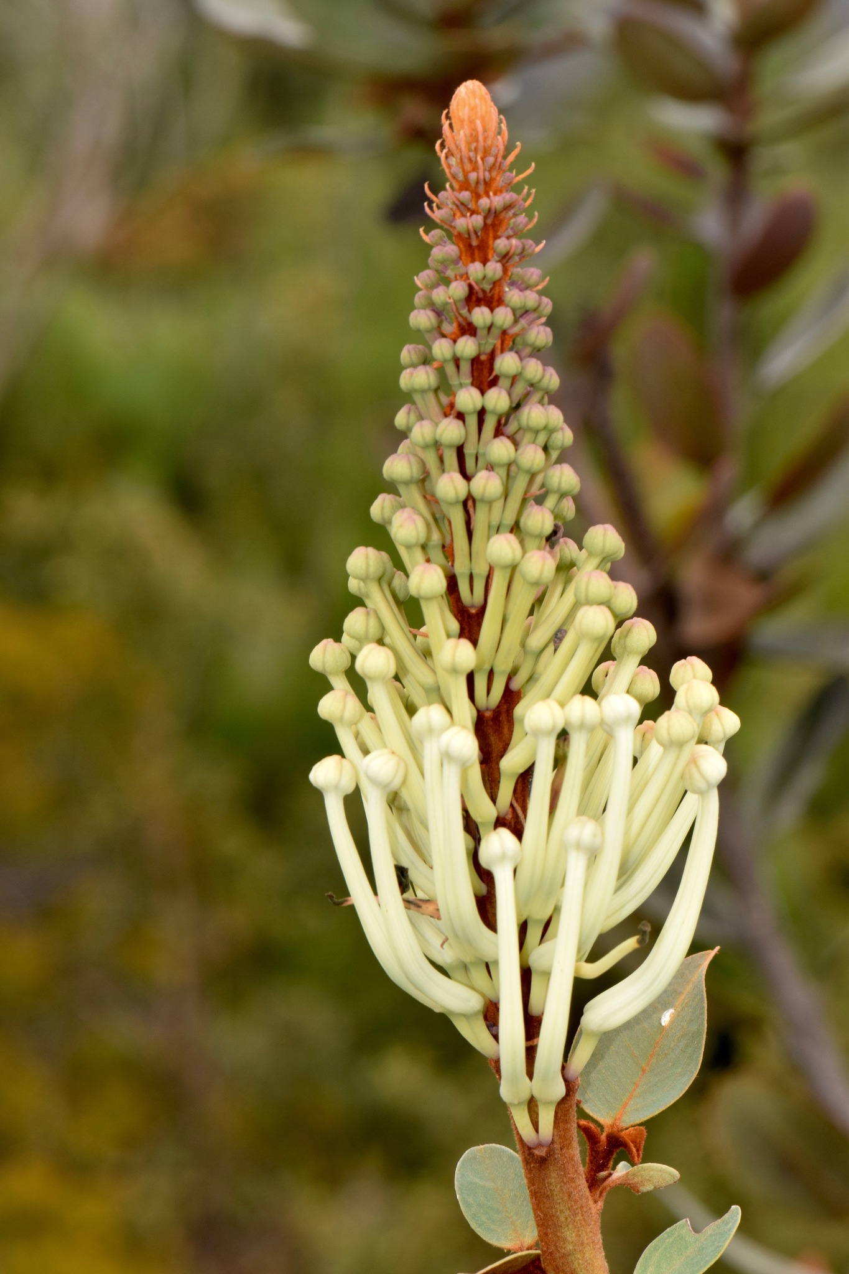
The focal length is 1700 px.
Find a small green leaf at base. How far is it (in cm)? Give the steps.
Pixel: (496, 1198)
Endpoints: (475, 1146), (518, 1266)
Size in pixels = √((518 − 475)² + (1266 − 1146)²) = 127 px
Actual size ≈ 1.6 cm
Depth = focal length × actual size ÷ size in pixels = 1700 × 1.6 ÷ 127 = 21.4 cm
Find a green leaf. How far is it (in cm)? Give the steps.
Pixel: (649, 1052)
Endpoints: (601, 1121), (718, 948)
Size in pixels = √((718 − 601)² + (1121 − 948)²) = 209 px
Actual size ≈ 2.6 cm
Depth = focal length × actual size ÷ size in pixels = 1700 × 2.6 ÷ 209 = 21.1 cm
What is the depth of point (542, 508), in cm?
20.9
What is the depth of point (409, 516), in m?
0.21
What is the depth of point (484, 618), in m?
0.21
